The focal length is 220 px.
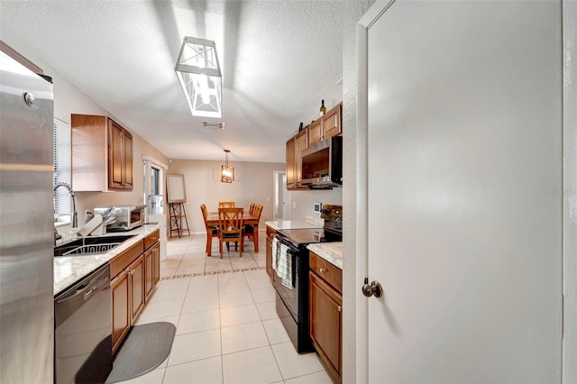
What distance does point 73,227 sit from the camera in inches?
82.5

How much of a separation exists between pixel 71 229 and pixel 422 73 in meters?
2.92

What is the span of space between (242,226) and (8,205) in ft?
13.5

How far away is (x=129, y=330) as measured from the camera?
200cm

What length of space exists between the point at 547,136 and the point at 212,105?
2.30m

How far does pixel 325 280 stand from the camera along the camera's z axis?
1.47 m

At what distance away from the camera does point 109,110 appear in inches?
114

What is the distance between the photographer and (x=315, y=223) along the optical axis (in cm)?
298

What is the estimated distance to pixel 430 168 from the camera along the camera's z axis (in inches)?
27.0

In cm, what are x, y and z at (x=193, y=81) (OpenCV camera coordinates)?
(-76, -88, 178)

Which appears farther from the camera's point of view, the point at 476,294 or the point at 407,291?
the point at 407,291

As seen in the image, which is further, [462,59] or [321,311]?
[321,311]

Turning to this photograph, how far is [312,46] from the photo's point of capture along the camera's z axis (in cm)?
166

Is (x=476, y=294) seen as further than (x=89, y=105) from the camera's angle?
No

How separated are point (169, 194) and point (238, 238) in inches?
122

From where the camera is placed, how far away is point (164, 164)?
581 cm

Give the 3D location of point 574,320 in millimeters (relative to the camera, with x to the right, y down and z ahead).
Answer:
(521, 234, 403)

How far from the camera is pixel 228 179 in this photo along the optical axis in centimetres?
540

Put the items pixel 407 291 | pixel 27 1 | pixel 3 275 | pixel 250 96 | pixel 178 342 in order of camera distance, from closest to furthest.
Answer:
pixel 3 275 < pixel 407 291 < pixel 27 1 < pixel 178 342 < pixel 250 96

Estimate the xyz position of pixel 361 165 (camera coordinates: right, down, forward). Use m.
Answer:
(0.33, -0.12, 0.99)

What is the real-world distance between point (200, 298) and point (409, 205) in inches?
108

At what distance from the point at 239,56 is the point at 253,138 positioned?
256 centimetres

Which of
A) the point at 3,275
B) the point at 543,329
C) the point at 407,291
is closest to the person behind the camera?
the point at 543,329
